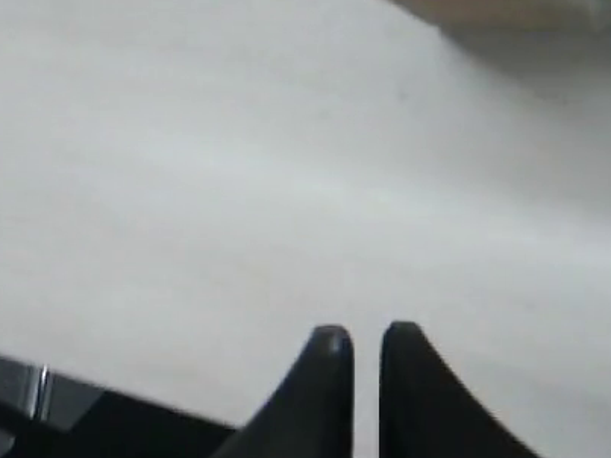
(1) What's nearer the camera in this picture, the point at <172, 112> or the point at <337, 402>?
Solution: The point at <337, 402>.
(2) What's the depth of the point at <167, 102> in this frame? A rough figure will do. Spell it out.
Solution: Three hundred sixteen millimetres.
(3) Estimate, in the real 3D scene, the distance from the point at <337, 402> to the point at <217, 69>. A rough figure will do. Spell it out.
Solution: Two hundred thirty-seven millimetres.
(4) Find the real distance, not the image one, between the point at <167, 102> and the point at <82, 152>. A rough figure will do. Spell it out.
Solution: Forty-seven millimetres.
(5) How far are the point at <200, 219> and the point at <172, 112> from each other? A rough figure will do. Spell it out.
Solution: Forty-six millimetres.
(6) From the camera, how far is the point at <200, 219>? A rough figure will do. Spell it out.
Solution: Three hundred fourteen millimetres.
